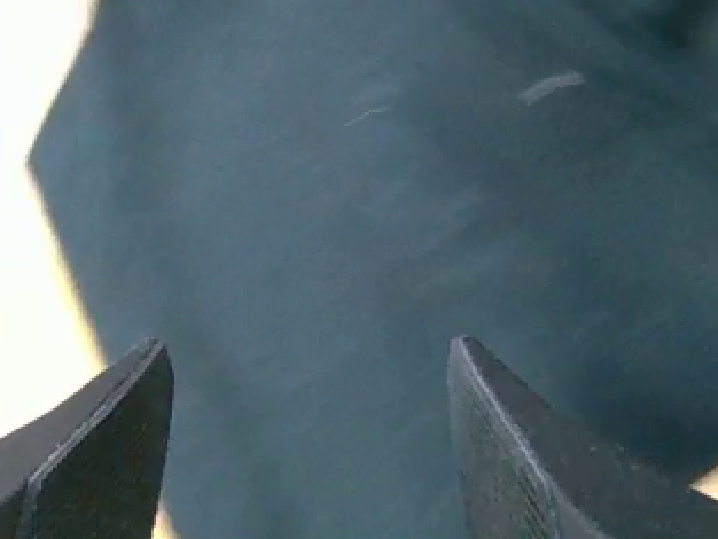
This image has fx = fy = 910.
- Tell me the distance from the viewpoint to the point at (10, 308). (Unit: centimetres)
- 37.7 cm
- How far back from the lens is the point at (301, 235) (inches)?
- 9.2 in
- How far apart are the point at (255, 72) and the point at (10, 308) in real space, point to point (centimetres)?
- 19.4 cm
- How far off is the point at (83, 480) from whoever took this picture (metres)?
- 0.100 m
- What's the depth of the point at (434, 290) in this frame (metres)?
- 0.199 m
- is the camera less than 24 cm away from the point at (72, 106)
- no
